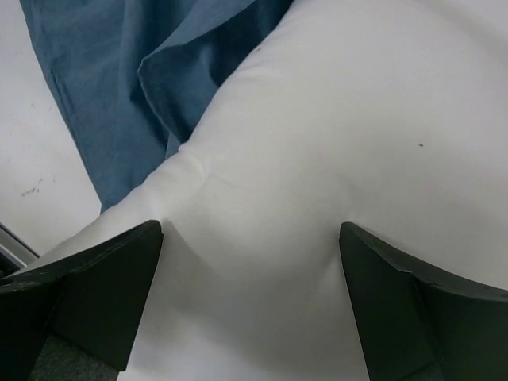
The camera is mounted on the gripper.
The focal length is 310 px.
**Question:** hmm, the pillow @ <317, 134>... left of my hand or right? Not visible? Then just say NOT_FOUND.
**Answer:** right

